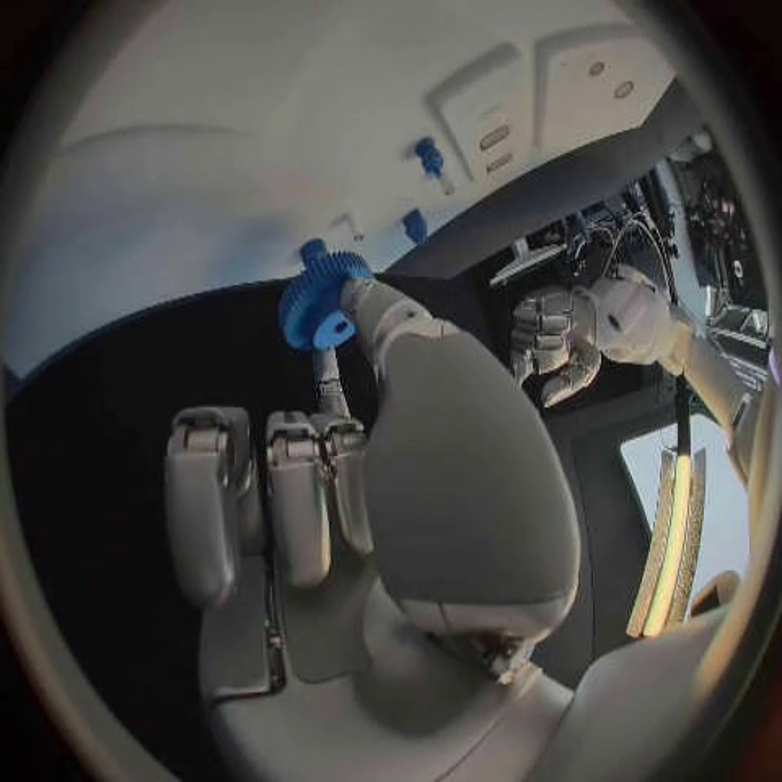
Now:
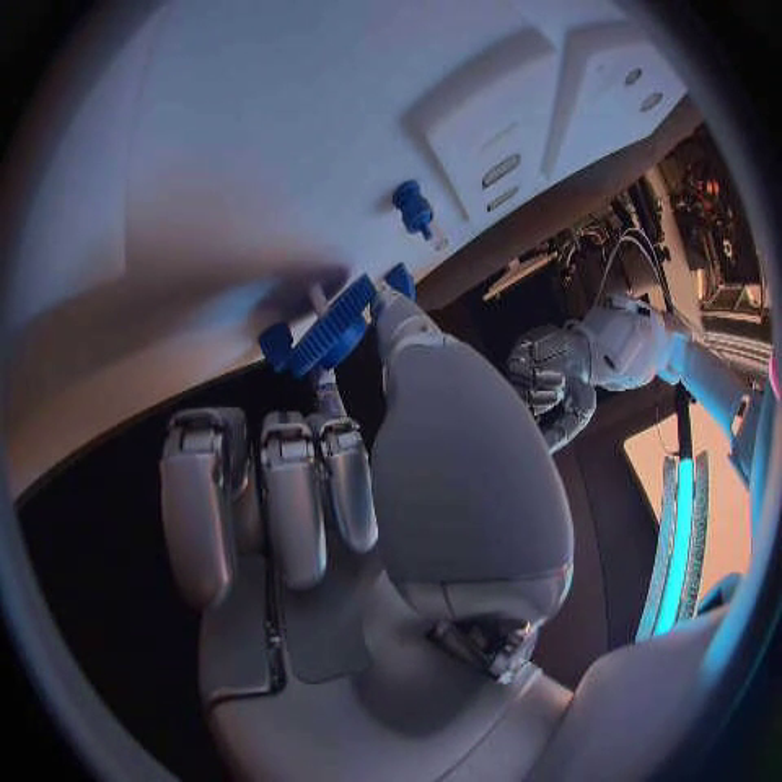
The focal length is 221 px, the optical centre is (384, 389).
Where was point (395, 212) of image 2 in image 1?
[415, 159]
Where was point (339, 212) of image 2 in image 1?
[379, 152]
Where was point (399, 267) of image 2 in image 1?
[416, 212]
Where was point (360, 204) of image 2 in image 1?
[393, 149]
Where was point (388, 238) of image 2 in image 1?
[409, 180]
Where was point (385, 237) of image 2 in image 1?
[406, 179]
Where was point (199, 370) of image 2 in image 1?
[248, 267]
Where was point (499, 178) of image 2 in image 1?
[494, 143]
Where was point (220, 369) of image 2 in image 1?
[264, 272]
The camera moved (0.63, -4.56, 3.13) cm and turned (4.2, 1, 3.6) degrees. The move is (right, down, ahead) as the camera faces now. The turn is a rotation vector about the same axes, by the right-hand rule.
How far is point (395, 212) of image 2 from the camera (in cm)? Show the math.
In image 1: (415, 159)
Lens distortion: too large to triangulate
Estimated depth ≈ 9.5 cm
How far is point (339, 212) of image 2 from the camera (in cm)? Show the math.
In image 1: (379, 152)
Lens distortion: too large to triangulate
Estimated depth ≈ 7.6 cm
